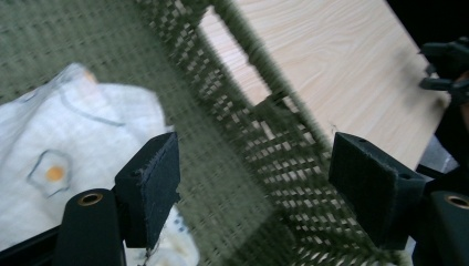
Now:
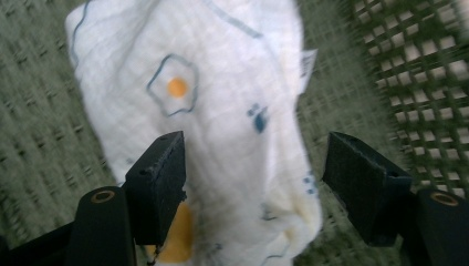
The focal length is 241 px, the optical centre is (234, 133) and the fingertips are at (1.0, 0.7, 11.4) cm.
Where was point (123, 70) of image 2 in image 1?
[3, 169]
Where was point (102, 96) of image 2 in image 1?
out of view
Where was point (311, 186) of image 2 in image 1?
[180, 225]
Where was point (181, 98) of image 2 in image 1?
[59, 180]
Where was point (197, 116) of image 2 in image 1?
[73, 193]
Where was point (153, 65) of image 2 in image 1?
[32, 160]
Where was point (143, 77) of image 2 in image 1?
[23, 170]
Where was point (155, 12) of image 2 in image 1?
[31, 122]
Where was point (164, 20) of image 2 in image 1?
[39, 126]
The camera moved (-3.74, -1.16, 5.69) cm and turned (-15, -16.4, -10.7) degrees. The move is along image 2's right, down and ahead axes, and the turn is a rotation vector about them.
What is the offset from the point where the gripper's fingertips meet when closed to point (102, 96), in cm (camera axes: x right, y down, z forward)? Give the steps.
Match in image 1: out of view, so can't triangulate
Estimated depth ≈ 13.2 cm
Right of the camera = (x - centre x) × depth / focal length = (102 - 234) × 13.2 / 241 = -7.2 cm
Down from the camera = (y - centre y) × depth / focal length = (96 - 133) × 13.2 / 241 = -2.0 cm
Offset = (right, down, depth) - fingertips = (-7.2, -2.0, 13.2) - (1.0, 0.7, 11.4) = (-8.2, -2.7, 1.8) cm
Between the fingers? no
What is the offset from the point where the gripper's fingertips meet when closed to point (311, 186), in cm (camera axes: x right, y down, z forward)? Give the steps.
Match in image 1: (180, 225)
Lens distortion: small
Without the rotation = (180, 225) rotated by (15, 16.4, 10.7) degrees = (242, 152)
Parallax in x = 242 - 311 = -69 px
Pixels from centre = 242 - 234 = 8 px
Depth = (focal length × move right - pixels from centre × move ahead) / parallax = (241 × (-3.74) - 8 × 5.69) / (-69) = (-901.34 - 45.52) / (-69) = -946.86 / (-69) = 13.7 cm
Right of the camera = (x - centre x) × depth / focal length = (311 - 234) × 13.7 / 241 = 4.4 cm
Down from the camera = (y - centre y) × depth / focal length = (186 - 133) × 13.7 / 241 = 3.0 cm
Offset = (right, down, depth) - fingertips = (4.4, 3.0, 13.7) - (1.0, 0.7, 11.4) = (3.4, 2.3, 2.3) cm
Between the fingers? no
